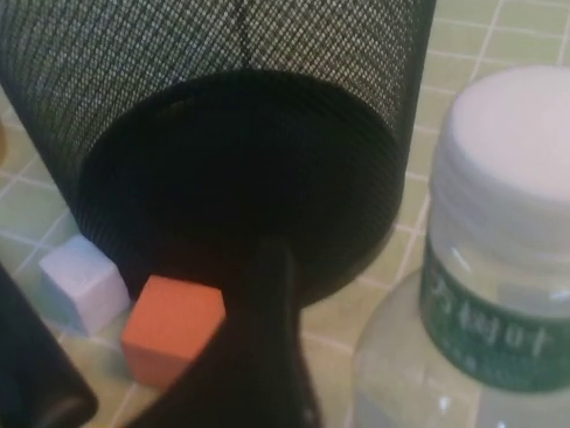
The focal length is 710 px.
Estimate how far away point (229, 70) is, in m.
0.270
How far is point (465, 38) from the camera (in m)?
0.496
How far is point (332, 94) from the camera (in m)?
0.280
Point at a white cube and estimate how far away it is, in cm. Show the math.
Position in the image: (85, 282)
Edges: (62, 246), (111, 320)
Size in the image = √((111 − 62)² + (320 − 246)²) = 89 px
Actual size ≈ 4.3 cm
Distance from the camera = focal length × actual size ÷ size in the image = 710 × 4.3 ÷ 89 = 34.3 cm
